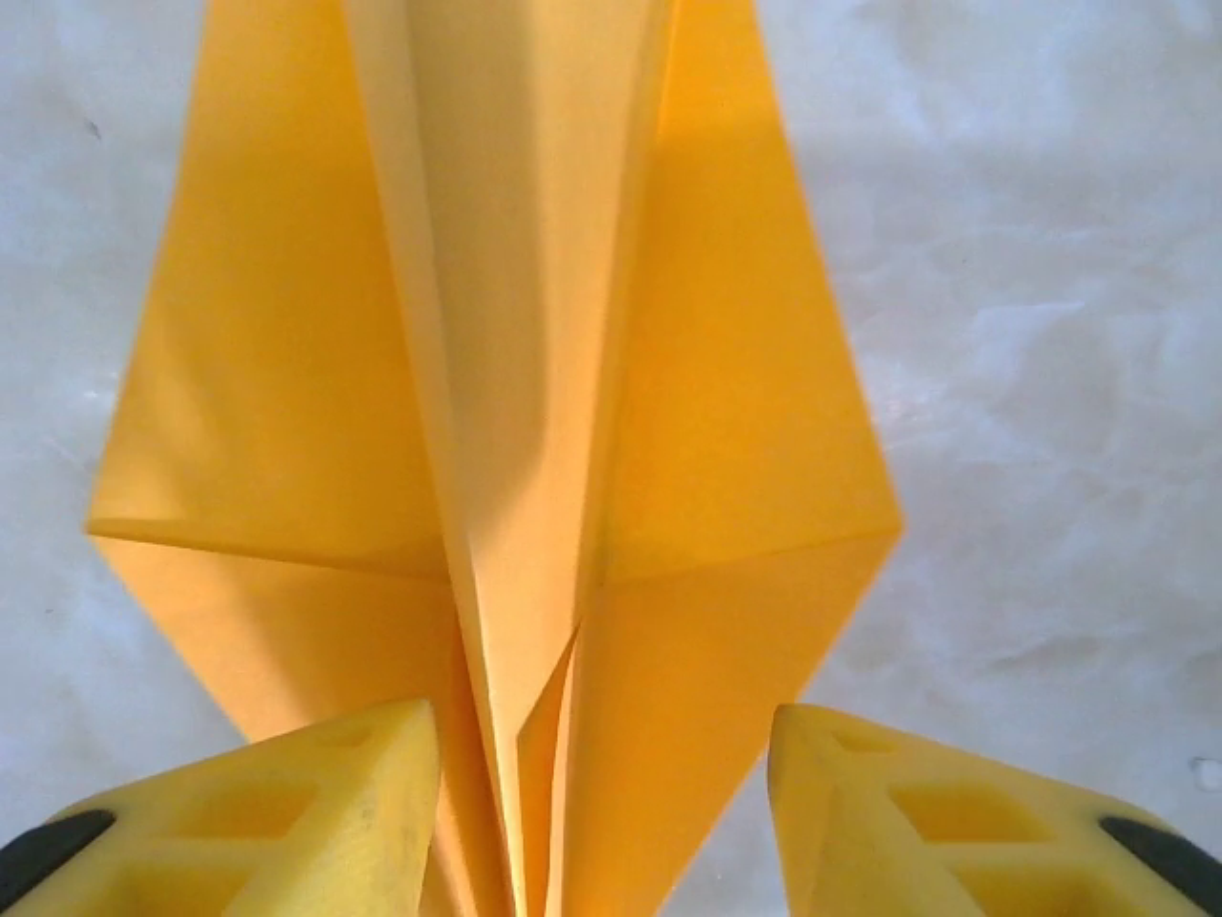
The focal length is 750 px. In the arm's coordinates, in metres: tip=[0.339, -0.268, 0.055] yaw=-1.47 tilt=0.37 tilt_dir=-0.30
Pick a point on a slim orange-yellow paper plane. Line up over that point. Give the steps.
Slim orange-yellow paper plane: at (617, 488)
Spot straight below the gripper: (584, 674)
Gap right in the picture ~ 0.006 m
Gap up in the picture ~ 0.028 m
Picture right, in the arm's axes = (cos(yaw), sin(yaw)) = (cos(-1.47), sin(-1.47)) = (0.101, -0.995)
Picture up, in the arm's axes = (-sin(yaw), cos(yaw)) = (0.995, 0.101)
Move = gap right * picture right + gap up * picture up = 0.006 * (0.101, -0.995) + 0.028 * (0.995, 0.101) = (0.028, -0.003) m
Target = tip + move = (0.339, -0.268) + (0.028, -0.003) = (0.367, -0.271) m
Distance to move = sqrt(0.028**2 + (-0.003)**2) = 0.028 m
Already lined up (within 0.02 m)? 0.028 >= 0.02, so no
